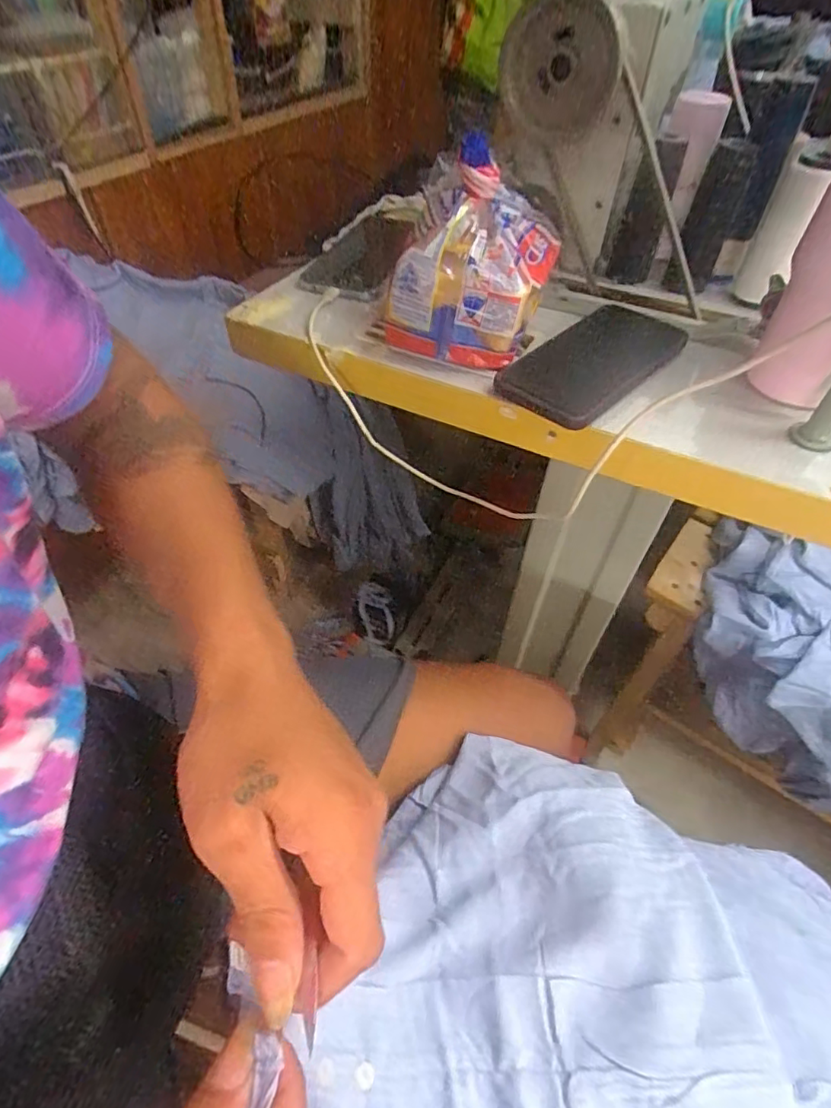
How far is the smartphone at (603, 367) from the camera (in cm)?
43.8
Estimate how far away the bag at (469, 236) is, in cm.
42.5
